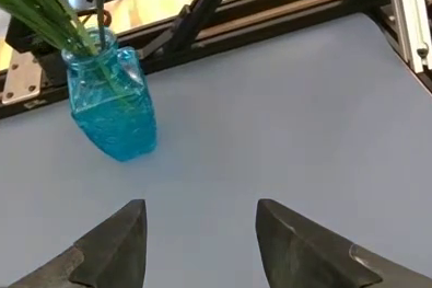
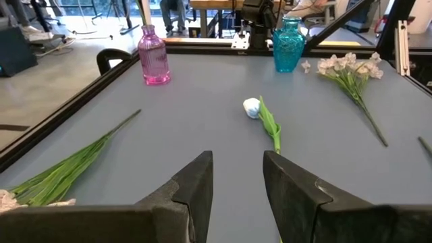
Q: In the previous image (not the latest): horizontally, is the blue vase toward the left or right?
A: left
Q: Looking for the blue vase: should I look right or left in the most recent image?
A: right
